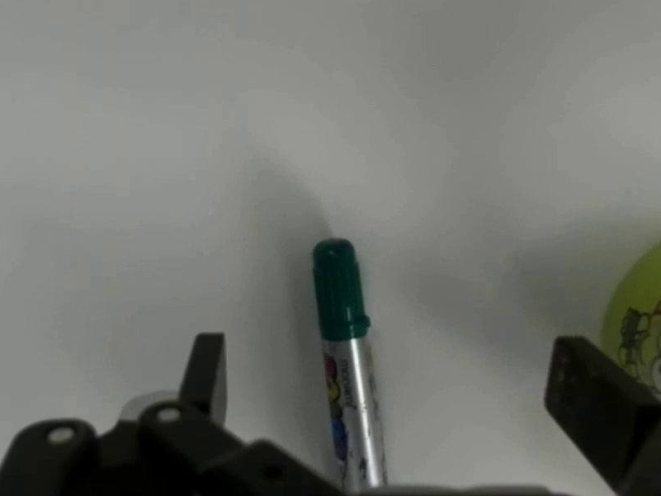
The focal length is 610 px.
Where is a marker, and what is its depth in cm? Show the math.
Position in the image: (335, 266)
Opposite edges: (325, 367), (371, 362)
Size in pixels = √((371 - 325)² + (367 - 362)²) = 46 px
Actual size ≈ 1.6 cm
Distance = focal length × actual size / size in pixels = 610 × 1.6 / 46 = 21.2 cm
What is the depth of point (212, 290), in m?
0.22
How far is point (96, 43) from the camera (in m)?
0.20
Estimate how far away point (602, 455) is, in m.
0.13
